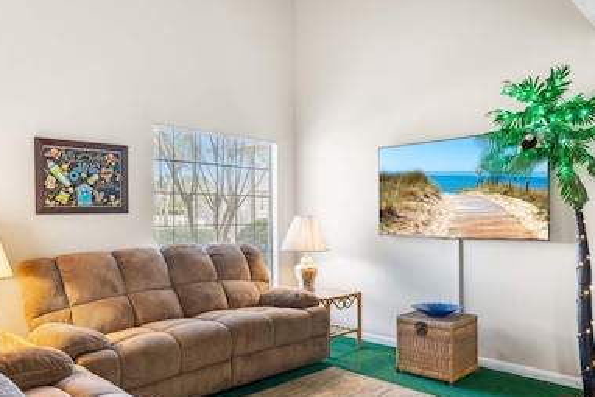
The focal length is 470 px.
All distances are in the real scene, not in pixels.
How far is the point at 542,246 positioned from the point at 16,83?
3942 millimetres

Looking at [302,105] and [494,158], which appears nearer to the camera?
[494,158]

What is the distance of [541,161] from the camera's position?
3.16 meters

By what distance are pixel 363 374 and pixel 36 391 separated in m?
2.37

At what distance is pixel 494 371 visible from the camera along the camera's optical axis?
3668 millimetres

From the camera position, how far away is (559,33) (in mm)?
3507

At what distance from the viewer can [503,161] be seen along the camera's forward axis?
352cm

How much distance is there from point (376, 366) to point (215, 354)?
143 centimetres

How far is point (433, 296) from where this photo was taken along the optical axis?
4049 millimetres

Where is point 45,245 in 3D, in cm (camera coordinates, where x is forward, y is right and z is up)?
(328, -182, -34)

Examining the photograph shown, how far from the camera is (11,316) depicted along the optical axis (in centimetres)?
310

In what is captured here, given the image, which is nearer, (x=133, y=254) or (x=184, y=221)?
(x=133, y=254)

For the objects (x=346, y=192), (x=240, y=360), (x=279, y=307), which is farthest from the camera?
(x=346, y=192)

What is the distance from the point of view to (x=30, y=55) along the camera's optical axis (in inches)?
129

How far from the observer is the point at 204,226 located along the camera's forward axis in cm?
440

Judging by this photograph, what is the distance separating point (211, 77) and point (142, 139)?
961mm

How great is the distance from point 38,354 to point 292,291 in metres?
2.12

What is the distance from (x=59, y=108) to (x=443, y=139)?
3.03m

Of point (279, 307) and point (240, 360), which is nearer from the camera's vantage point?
point (240, 360)

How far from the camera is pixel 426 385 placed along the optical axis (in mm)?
3331

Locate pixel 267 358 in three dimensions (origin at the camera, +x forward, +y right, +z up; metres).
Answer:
(3.32, -0.22, -1.17)

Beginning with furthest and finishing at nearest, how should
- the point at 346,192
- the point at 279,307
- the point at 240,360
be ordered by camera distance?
the point at 346,192
the point at 279,307
the point at 240,360

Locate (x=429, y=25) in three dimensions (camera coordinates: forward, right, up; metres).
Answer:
(4.17, 1.12, 1.47)
